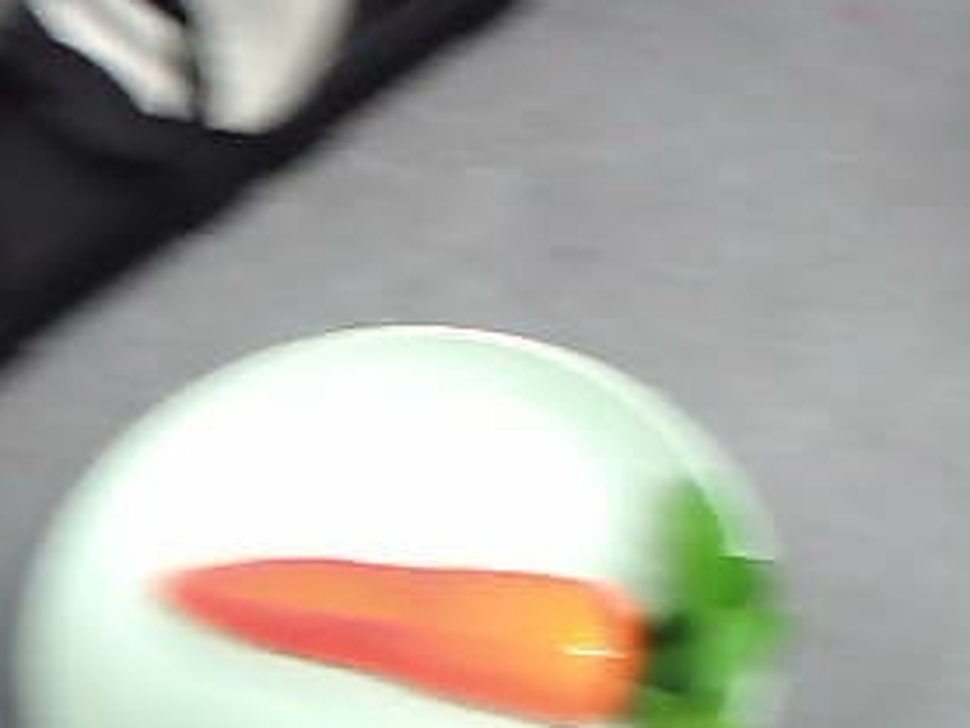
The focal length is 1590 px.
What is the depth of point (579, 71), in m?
0.603
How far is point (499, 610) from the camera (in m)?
0.451
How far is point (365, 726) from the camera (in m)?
0.452
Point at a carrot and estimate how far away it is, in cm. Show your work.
Location: (530, 645)
Edge pixels: (154, 592), (646, 662)
Size in the image = √((646 − 154)² + (662 − 592)²) = 497 px
Physical size ≈ 14.7 cm
Depth = focal length × physical size ÷ size in the image = 1590 × 14.7 ÷ 497 = 47.0 cm
